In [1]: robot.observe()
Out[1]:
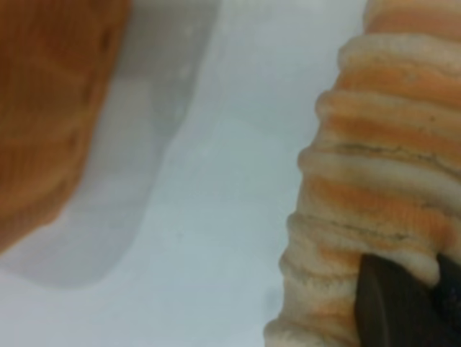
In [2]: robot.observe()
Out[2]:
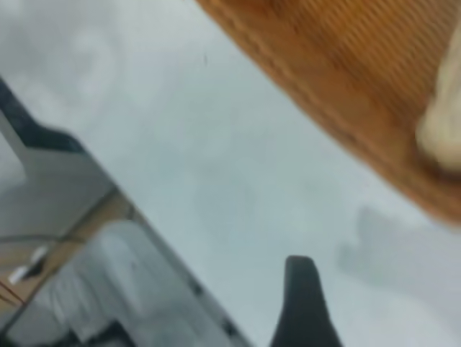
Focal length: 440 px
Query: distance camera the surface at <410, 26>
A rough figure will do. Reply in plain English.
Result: 329 mm or so.
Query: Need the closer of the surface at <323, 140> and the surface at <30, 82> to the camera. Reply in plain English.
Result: The surface at <323, 140> is in front.
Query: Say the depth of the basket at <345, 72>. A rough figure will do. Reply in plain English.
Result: The depth is 347 mm.
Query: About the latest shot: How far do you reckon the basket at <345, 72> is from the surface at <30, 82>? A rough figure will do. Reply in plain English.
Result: About 344 mm apart.
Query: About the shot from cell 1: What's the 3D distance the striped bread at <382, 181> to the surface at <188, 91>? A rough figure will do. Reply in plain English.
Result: I'd say 88 mm.
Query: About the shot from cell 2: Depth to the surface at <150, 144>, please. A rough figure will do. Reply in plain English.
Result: Maybe 433 mm.
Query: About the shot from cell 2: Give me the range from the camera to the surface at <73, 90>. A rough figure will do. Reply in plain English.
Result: It's about 469 mm away.
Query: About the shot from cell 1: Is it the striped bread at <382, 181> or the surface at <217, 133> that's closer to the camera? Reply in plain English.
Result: The striped bread at <382, 181> is in front.
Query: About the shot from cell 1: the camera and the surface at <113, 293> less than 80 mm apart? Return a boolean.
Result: false
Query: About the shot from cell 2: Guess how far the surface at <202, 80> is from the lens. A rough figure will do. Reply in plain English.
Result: Roughly 412 mm.
